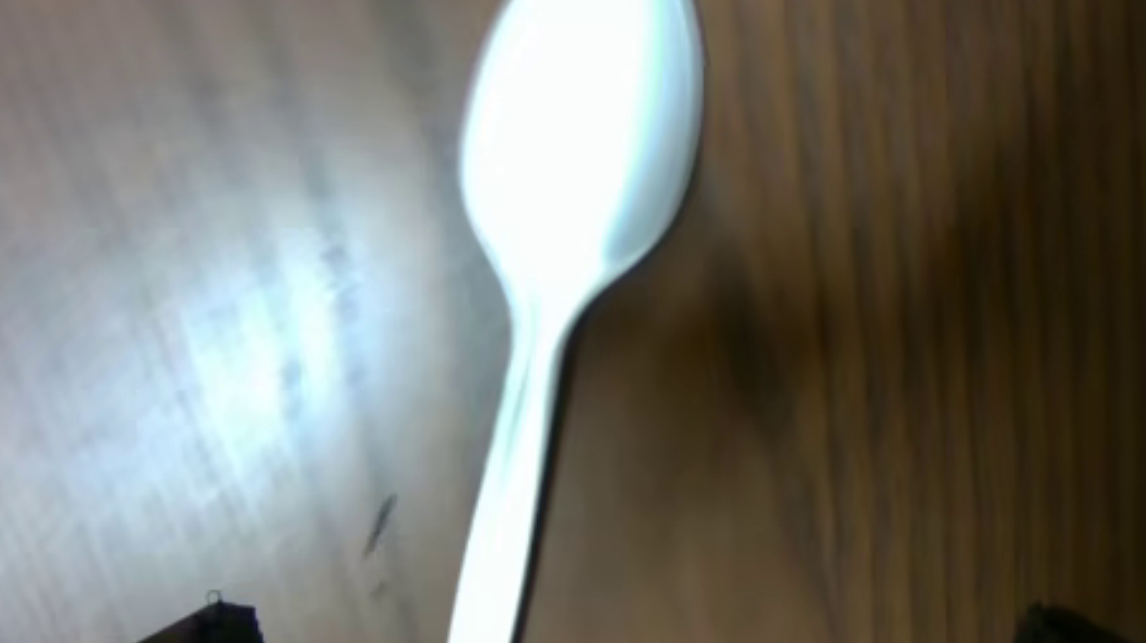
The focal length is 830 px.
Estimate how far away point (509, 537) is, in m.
0.16
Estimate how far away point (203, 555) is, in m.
0.16
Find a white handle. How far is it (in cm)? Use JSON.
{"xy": [512, 474], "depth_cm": 15.5}
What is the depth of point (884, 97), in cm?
13.8
